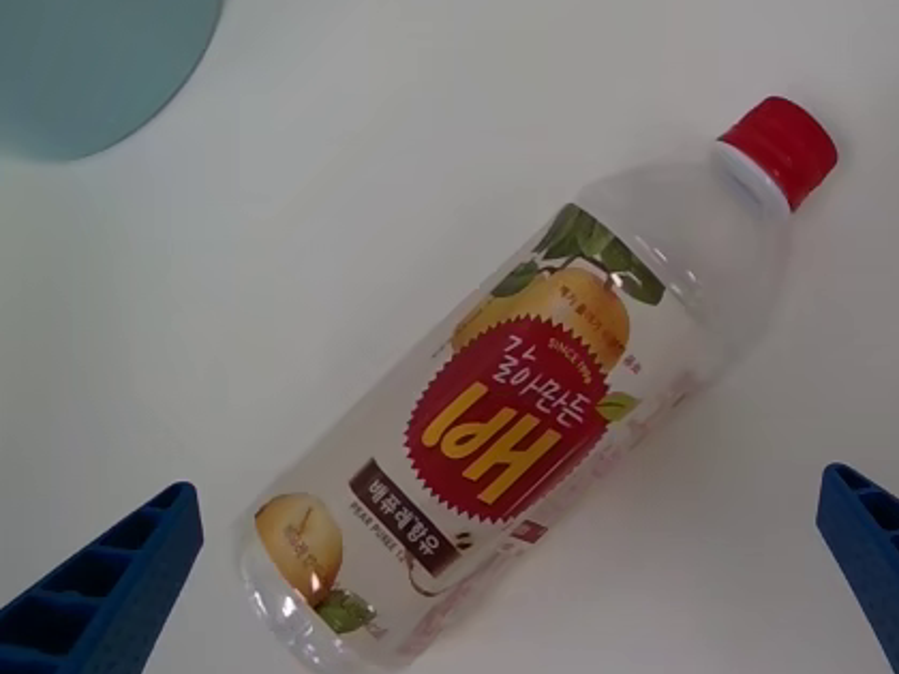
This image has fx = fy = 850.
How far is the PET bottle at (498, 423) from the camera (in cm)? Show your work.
Actual size ≈ 20.7 cm
Endpoints: (274, 633), (818, 125)
Size in the image = √((818 - 274)² + (633 - 125)²) = 744 px
Distance from the camera = focal length × actual size / size in the image = 850 × 20.7 / 744 = 23.6 cm
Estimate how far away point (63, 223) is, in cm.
38.8
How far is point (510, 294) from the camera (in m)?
0.239
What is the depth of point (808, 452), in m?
0.255
